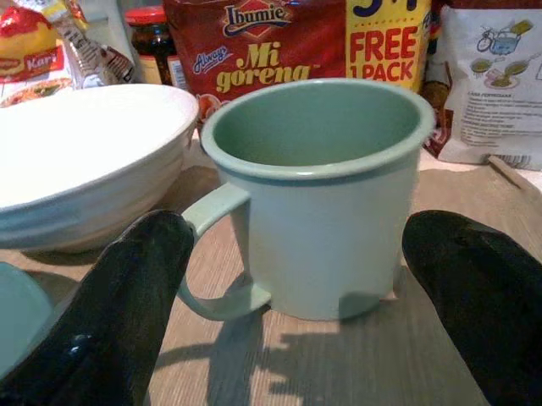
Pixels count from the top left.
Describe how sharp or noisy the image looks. The image is slightly soft and grainy, though the main objects are still clear.
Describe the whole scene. A pale green mug stands on a brownish surface between two black gripper fingers, with a large white bowl to its left. Behind them are packaged foods, including a red Ibumie Mi goreng pack, a jar with a red lid and a whitish packet. Part of a teal object shows at the left edge.
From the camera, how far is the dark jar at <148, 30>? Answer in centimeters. 29.8 cm
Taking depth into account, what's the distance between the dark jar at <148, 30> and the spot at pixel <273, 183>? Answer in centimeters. 26.0 cm
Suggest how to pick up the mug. Grip it gently by the handle or sides, keeping it upright.
